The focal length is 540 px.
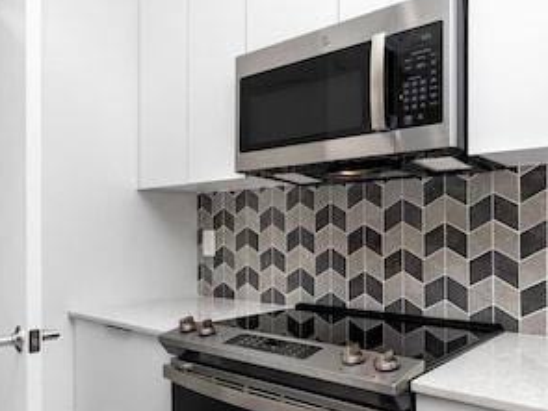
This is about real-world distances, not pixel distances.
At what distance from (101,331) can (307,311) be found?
0.75 m

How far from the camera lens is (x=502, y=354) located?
4.19 feet

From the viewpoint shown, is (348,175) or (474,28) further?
(348,175)

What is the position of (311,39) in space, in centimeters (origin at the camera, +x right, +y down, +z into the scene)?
(11, -46, 157)

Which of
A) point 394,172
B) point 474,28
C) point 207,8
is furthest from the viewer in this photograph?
point 207,8

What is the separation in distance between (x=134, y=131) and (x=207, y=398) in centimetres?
129

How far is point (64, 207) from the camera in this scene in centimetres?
211

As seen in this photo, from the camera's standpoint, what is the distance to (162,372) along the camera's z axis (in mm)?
1617

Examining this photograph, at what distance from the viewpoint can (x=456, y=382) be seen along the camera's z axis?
1037 mm

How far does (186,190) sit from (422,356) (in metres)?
1.44

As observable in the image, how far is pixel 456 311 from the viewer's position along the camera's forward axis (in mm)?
1653

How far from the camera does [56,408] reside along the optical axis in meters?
2.03

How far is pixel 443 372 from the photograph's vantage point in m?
1.10

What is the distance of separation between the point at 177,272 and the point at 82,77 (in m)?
0.90

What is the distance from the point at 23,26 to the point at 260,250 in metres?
1.18

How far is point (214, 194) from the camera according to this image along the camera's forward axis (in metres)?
2.46

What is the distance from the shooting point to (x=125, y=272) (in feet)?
7.41

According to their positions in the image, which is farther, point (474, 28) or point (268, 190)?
point (268, 190)

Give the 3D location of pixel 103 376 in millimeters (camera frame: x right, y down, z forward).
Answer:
(-615, 621, 1907)

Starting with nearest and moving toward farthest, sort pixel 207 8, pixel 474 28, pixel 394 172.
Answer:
pixel 474 28, pixel 394 172, pixel 207 8

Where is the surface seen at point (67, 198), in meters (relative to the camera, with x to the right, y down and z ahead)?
(-0.79, -0.02, 2.12)

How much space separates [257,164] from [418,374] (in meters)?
0.83

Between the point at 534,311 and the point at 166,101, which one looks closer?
the point at 534,311
